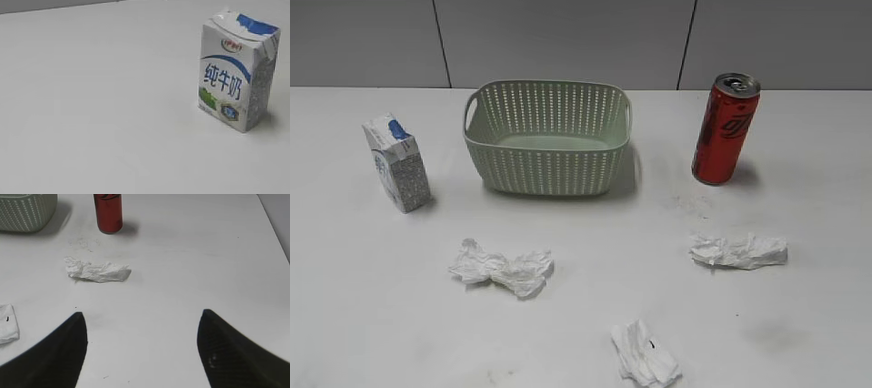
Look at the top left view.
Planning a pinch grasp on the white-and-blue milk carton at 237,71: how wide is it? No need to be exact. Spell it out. Sixty-nine millimetres
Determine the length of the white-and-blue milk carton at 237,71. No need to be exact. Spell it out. One hundred ten millimetres
